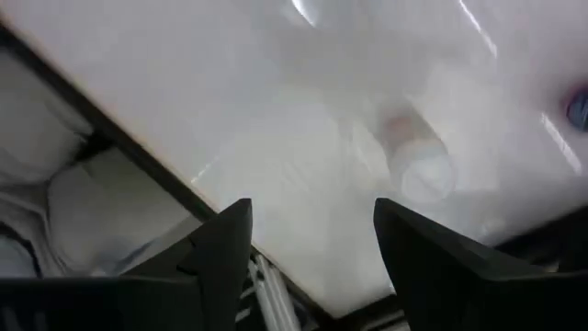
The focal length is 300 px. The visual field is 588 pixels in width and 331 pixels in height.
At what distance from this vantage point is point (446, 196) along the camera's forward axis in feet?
0.708

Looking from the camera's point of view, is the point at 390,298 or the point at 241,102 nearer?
the point at 241,102

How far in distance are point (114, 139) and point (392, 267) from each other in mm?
245

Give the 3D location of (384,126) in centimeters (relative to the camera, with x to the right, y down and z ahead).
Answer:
(6.3, -2.6, 20.4)

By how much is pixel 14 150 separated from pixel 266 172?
50.7cm

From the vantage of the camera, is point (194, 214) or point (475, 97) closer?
point (475, 97)

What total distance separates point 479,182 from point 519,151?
0.102ft

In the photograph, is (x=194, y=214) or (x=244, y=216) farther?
(x=194, y=214)

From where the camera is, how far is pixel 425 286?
0.075m

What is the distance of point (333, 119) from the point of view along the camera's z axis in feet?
0.686

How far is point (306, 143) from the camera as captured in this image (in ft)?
0.727

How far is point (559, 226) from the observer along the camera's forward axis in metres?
0.203

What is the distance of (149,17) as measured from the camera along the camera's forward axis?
0.206 m

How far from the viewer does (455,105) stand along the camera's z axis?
7.42 inches

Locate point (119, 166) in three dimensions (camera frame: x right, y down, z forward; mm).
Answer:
(-309, 5, 529)

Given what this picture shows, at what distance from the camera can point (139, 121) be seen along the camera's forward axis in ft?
0.803
